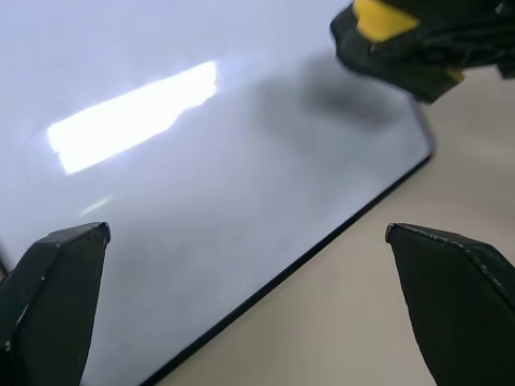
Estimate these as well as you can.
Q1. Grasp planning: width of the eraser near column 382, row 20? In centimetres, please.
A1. 2.5 cm

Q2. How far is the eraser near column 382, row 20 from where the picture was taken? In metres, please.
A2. 0.199 m

